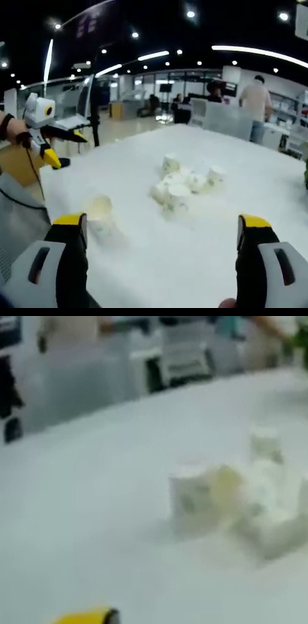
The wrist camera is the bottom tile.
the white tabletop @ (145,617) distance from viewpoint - 293 mm.
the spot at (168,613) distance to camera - 290 mm.
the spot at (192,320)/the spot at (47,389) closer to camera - The spot at (47,389).
